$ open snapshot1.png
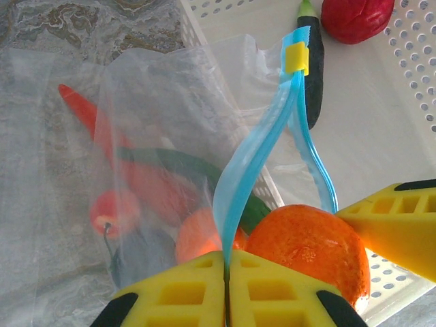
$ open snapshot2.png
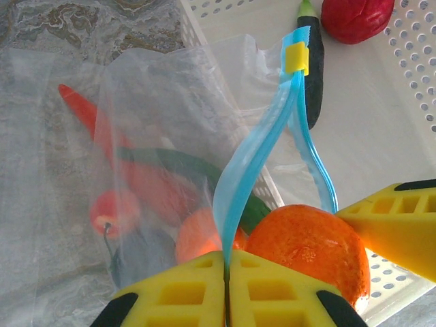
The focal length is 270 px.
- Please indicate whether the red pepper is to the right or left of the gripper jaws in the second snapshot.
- Right.
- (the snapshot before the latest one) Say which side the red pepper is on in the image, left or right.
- Right.
